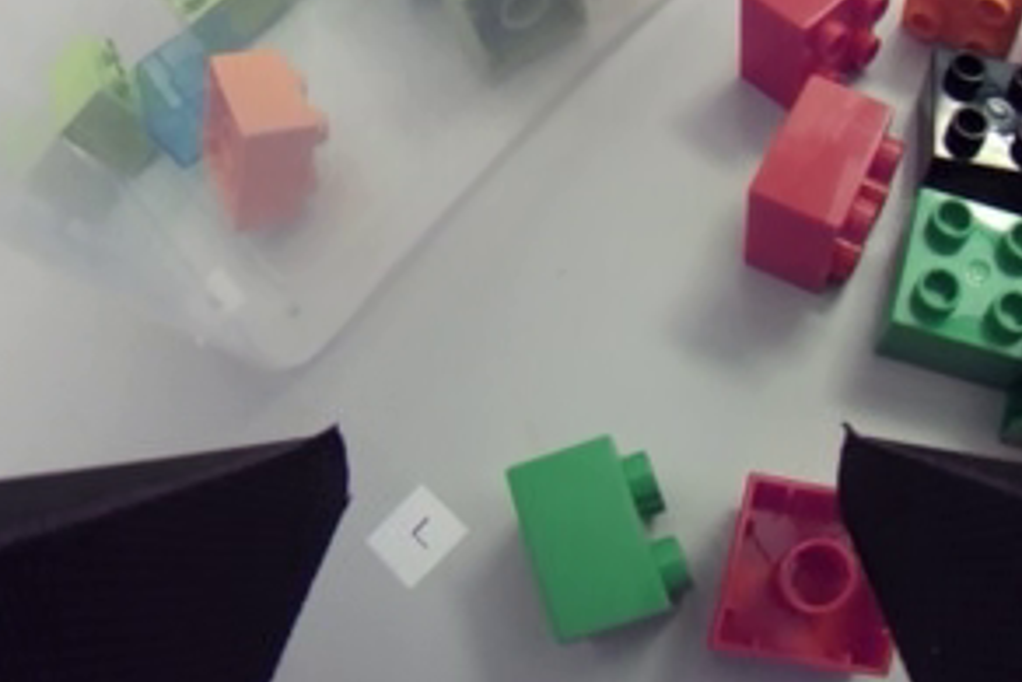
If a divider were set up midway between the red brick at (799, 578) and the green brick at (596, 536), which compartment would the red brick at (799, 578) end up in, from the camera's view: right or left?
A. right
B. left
A.
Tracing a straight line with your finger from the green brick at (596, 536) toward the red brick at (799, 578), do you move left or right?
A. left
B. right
B.
